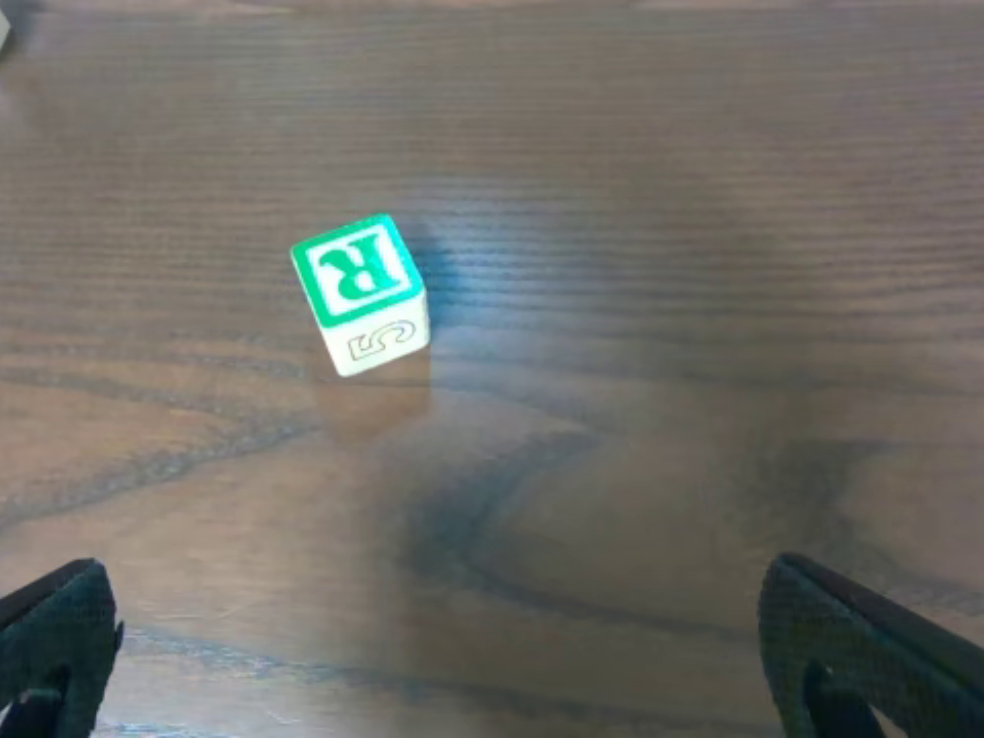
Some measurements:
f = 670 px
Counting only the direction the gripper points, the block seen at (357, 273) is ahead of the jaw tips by 10 cm.
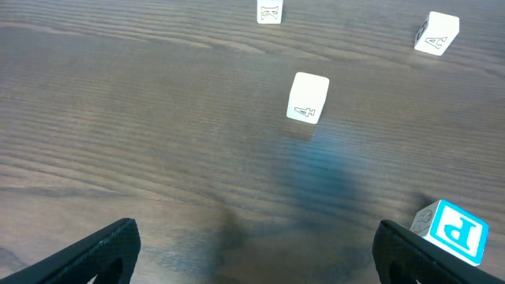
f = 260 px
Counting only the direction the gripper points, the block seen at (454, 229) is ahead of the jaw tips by 5 cm.
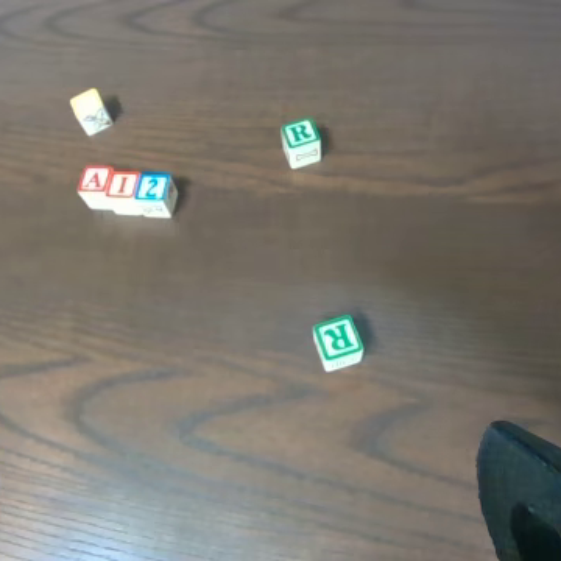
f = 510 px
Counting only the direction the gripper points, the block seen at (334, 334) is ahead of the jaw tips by 26 cm.
